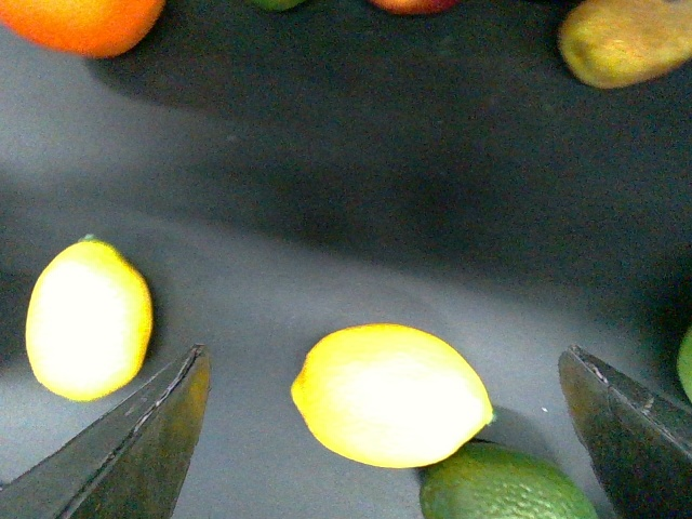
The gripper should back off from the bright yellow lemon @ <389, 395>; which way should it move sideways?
Left

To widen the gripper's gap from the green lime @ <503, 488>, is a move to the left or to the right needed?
Left

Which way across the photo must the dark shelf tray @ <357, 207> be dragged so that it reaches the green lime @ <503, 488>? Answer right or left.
Right

